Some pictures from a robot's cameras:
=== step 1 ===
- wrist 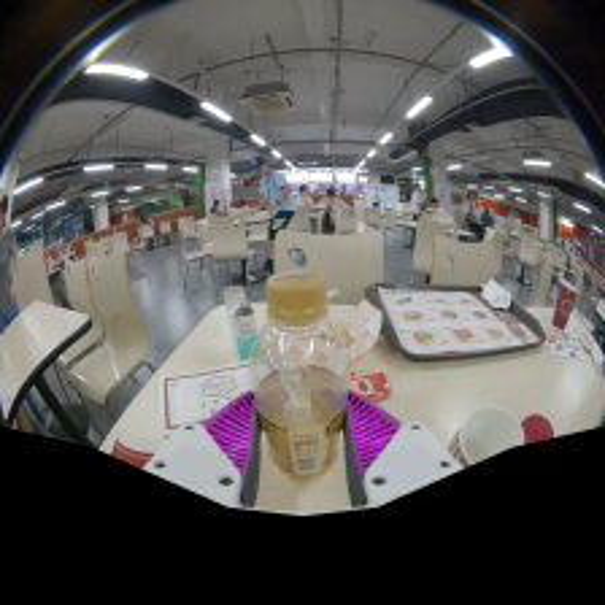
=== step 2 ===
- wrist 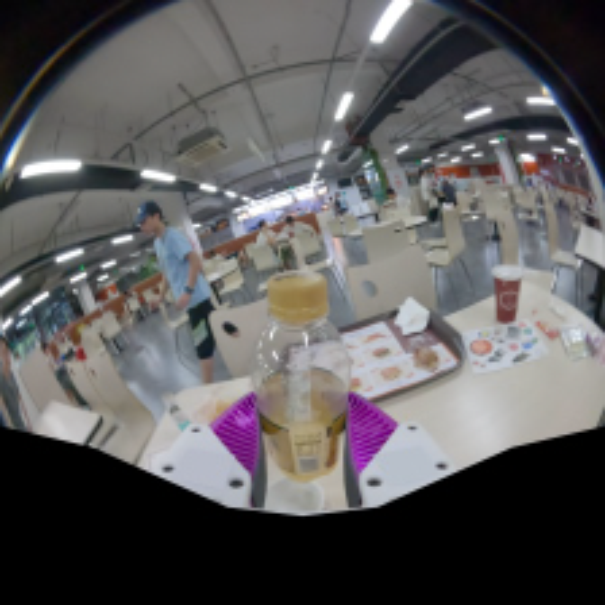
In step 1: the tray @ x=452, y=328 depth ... 37.9 cm
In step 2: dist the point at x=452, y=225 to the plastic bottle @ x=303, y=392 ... 204.3 cm
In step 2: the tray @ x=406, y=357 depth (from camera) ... 45.3 cm
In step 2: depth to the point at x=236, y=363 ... 82.3 cm
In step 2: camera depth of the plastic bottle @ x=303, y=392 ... 9.7 cm
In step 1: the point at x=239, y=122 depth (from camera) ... 359.5 cm
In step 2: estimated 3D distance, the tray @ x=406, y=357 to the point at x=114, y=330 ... 498.3 cm
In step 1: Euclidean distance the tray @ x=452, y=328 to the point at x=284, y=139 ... 760.7 cm
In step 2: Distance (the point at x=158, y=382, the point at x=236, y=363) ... 231.8 cm
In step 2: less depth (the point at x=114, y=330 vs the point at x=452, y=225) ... the point at x=452, y=225
